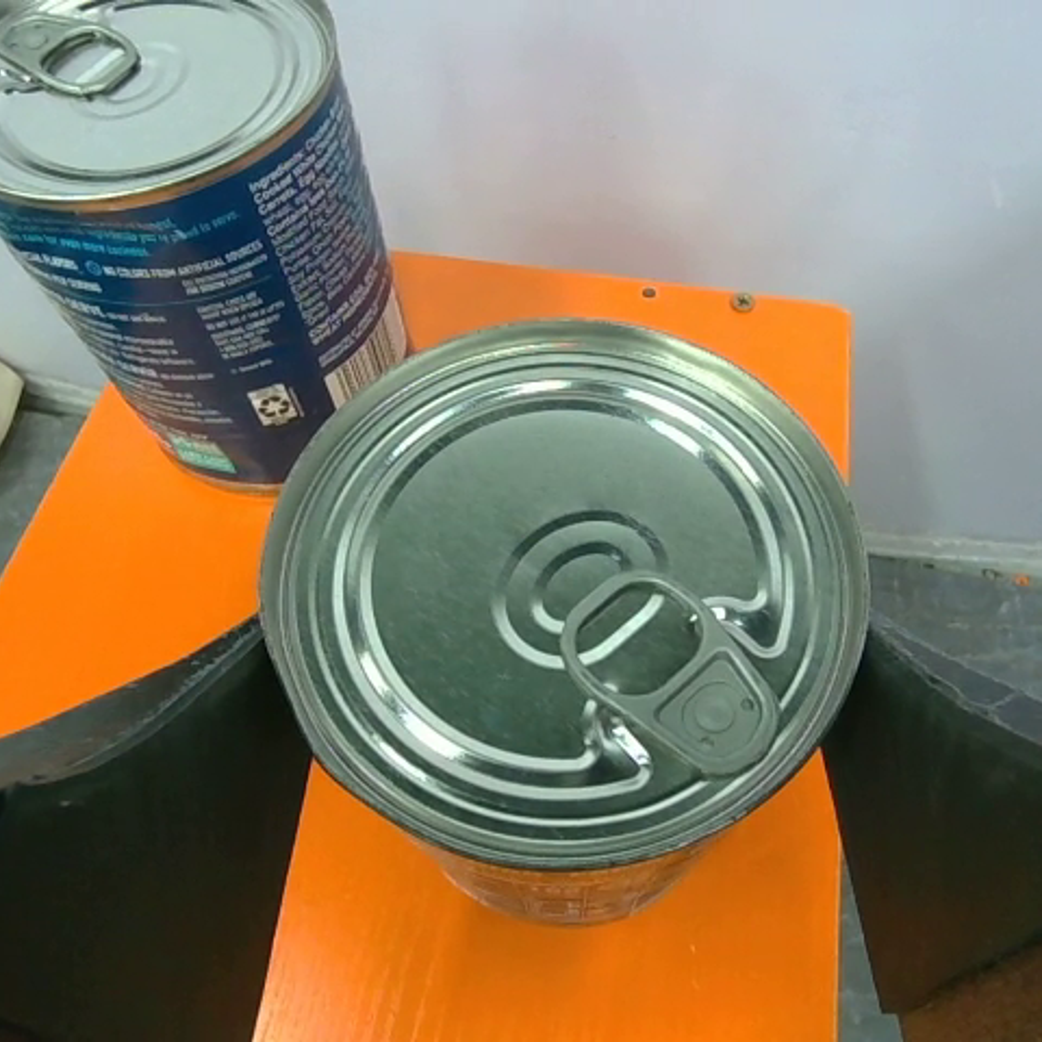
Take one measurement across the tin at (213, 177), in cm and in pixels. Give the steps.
Actual span ~ 8.0 cm
Endpoints: (52, 301), (340, 80)
Apparent span = sqrt((340 - 52)**2 + (301 - 80)**2) = 363 px
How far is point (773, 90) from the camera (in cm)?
34.8
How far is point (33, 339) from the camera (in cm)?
64.7
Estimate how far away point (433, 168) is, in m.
0.403
